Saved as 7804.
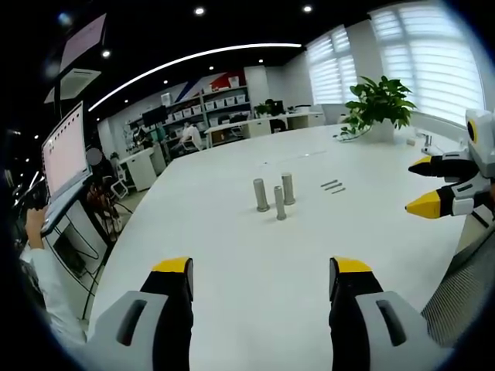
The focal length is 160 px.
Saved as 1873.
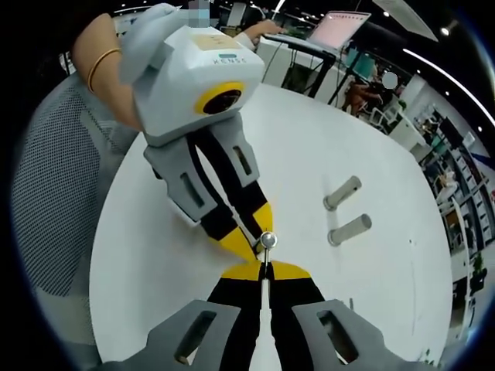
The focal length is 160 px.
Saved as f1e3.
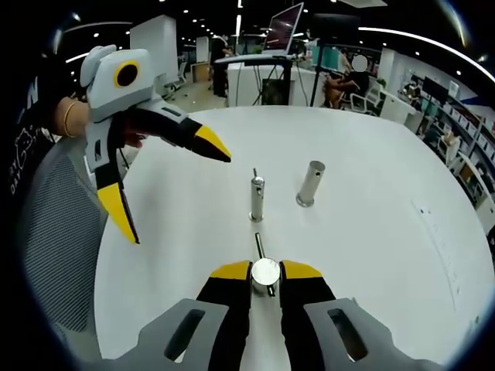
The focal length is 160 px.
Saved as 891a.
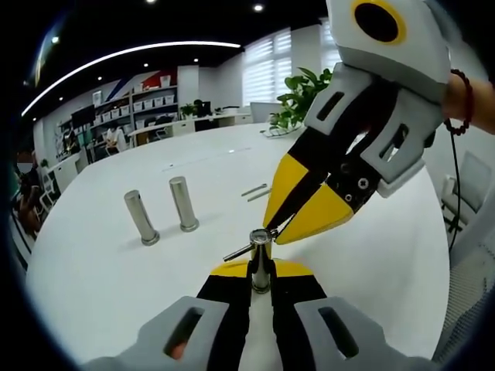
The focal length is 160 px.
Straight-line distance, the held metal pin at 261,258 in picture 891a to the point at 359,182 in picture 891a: 7.5 centimetres.
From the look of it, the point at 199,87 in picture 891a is 446.5 centimetres from the camera.
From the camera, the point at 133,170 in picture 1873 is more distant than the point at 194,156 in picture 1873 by 6.7 centimetres.
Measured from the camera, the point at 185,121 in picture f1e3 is 15.5 centimetres away.
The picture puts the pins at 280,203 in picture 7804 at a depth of 28.5 centimetres.
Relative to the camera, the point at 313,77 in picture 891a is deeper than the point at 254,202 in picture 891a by 38.1 centimetres.
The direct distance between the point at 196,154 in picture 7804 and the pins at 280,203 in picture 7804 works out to 87.0 centimetres.
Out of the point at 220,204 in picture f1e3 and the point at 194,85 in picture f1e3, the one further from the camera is the point at 194,85 in picture f1e3.
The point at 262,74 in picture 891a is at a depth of 318.9 centimetres.
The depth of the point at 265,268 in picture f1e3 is 10.5 centimetres.
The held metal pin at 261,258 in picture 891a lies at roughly 10.0 centimetres from the camera.
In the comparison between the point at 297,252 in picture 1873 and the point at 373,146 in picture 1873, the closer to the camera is the point at 297,252 in picture 1873.
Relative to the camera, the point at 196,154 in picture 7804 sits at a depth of 99.7 centimetres.
